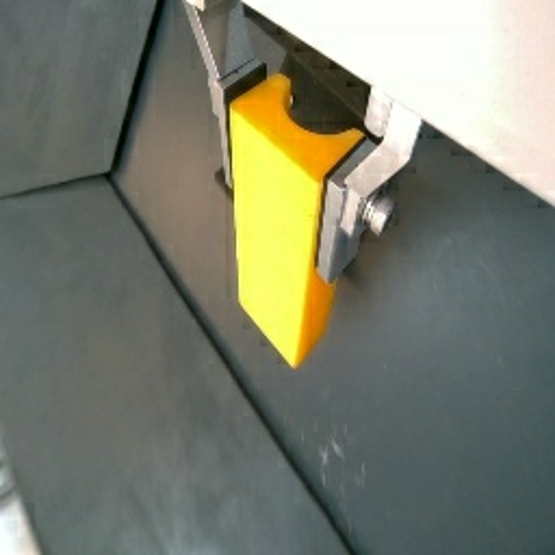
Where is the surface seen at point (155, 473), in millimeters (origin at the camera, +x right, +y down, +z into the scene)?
(-109, 138, 315)

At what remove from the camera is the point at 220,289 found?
0.36 meters

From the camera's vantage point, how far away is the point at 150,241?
411 mm

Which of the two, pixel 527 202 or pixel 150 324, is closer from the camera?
pixel 527 202

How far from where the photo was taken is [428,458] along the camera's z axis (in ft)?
0.84

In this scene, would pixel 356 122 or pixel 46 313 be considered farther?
pixel 46 313

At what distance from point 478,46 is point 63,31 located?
43.5 cm

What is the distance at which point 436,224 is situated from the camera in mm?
239

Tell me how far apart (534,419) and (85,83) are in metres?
0.48

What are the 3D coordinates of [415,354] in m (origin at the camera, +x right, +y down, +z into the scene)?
(0.109, 0.044, 0.255)

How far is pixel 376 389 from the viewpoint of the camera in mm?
273

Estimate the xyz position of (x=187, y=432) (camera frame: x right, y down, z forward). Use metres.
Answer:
(-0.081, 0.113, 0.326)

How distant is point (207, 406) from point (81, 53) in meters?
0.32

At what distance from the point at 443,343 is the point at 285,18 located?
215 millimetres

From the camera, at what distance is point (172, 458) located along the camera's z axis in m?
0.32

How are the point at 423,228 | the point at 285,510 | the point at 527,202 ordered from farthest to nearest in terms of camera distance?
the point at 285,510 → the point at 423,228 → the point at 527,202

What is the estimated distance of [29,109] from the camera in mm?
395

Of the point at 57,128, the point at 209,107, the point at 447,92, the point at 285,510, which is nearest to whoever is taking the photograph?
the point at 447,92

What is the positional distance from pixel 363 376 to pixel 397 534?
0.10 m

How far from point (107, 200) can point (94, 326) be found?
0.13 m

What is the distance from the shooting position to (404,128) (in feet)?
0.31

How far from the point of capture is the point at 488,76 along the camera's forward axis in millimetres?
62
